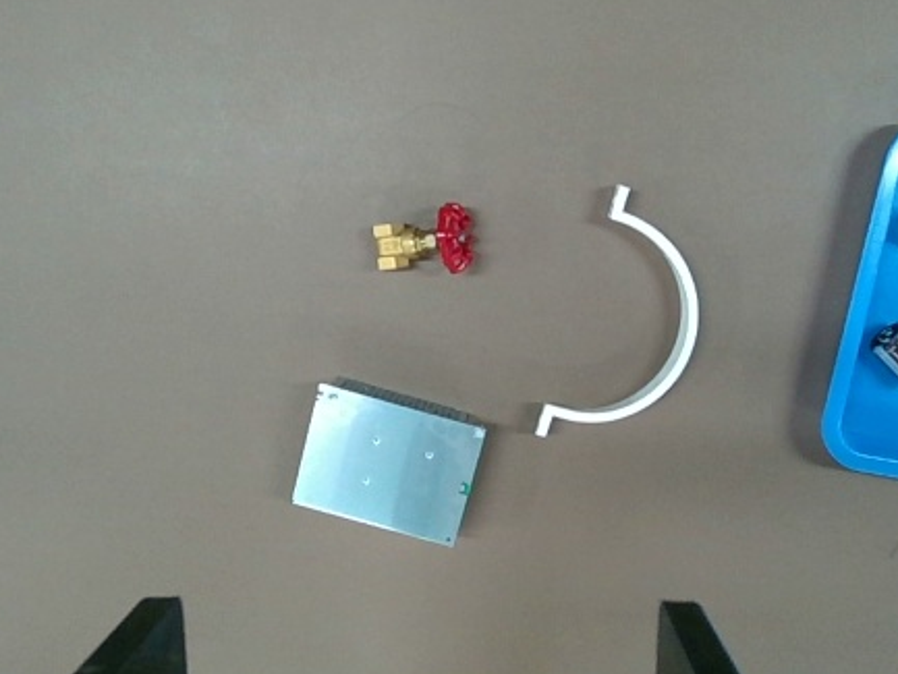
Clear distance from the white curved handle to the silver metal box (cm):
4.0 centimetres
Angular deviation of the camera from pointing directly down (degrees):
9 deg
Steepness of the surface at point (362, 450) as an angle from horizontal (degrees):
0 deg
